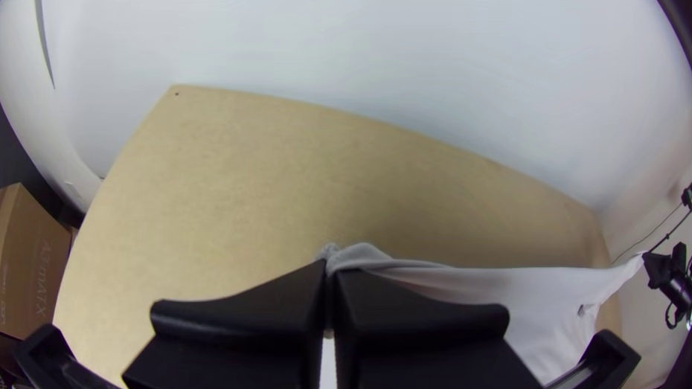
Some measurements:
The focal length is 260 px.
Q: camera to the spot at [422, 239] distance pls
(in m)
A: approximately 0.287 meters
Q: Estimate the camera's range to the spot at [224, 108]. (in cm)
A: approximately 31.4 centimeters
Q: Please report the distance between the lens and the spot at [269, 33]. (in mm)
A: approximately 281 millimeters
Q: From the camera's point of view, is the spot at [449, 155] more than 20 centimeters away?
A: yes
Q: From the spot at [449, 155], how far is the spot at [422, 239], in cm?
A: approximately 18.2 centimeters
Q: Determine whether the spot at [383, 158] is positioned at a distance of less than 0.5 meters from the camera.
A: yes
